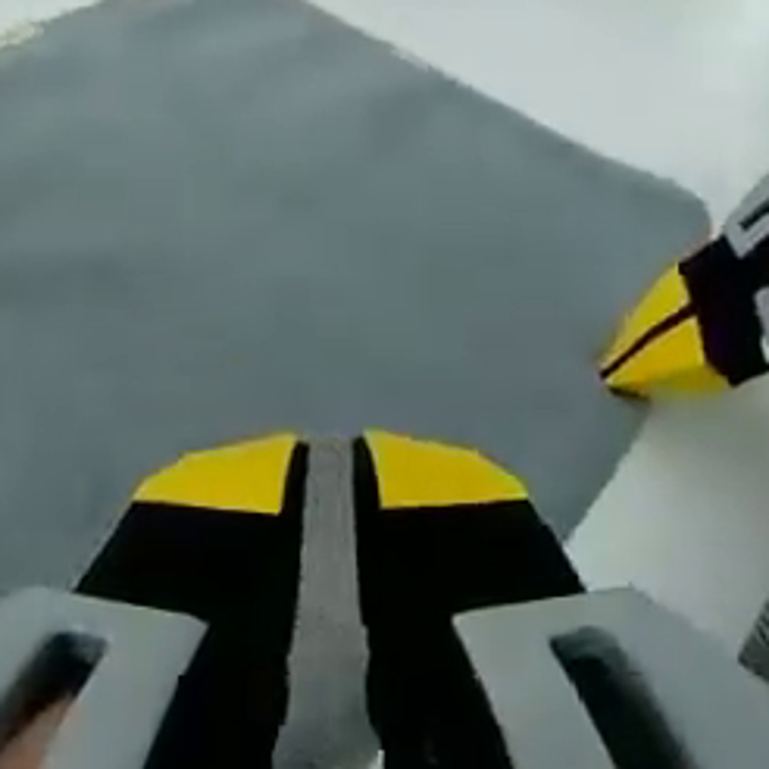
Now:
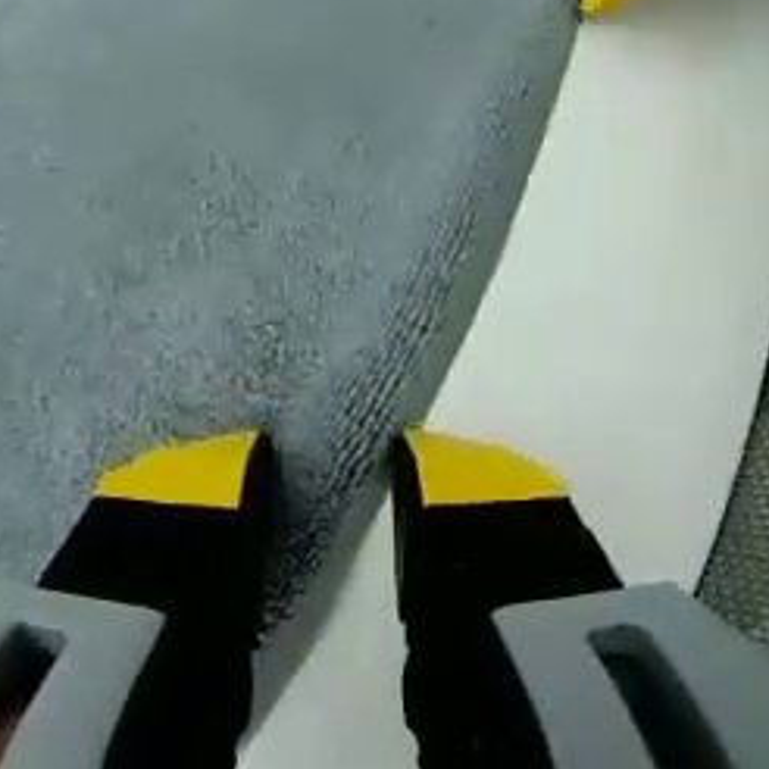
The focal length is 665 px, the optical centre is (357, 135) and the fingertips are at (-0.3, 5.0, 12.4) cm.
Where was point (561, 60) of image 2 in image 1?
[616, 460]
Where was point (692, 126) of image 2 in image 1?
[696, 528]
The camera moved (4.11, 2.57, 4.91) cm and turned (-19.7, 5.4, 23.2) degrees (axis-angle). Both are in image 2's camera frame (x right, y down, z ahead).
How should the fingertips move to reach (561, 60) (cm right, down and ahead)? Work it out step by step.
In image 1: (616, 460)
Lens distortion: too large to triangulate
Depth by eye ~ 17.9 cm
Right of the camera ~ 5.7 cm
Down from the camera ~ -2.1 cm
From the fingertips = (right, down, depth) - fingertips = (5.7, -2.1, 17.9) - (-0.3, 5.0, 12.4) = (6.0, -7.1, 5.5) cm
Between the fingers? no
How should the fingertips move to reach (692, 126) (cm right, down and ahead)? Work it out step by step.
In image 1: (696, 528)
Lens distortion: too large to triangulate
Depth by eye ~ 16.4 cm
Right of the camera ~ 9.1 cm
Down from the camera ~ -0.2 cm
From the fingertips = (right, down, depth) - fingertips = (9.1, -0.2, 16.4) - (-0.3, 5.0, 12.4) = (9.4, -5.2, 4.0) cm
Between the fingers? no
